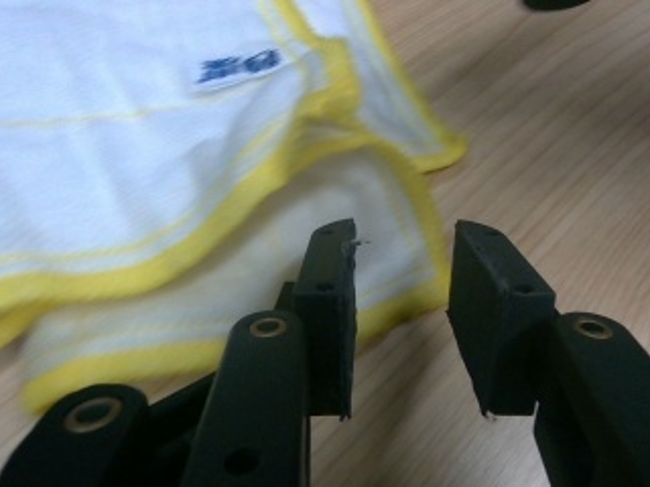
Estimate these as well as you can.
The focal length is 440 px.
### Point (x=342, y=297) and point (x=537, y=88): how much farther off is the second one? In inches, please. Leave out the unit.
3.7

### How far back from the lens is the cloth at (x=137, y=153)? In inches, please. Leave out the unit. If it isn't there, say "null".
4.3

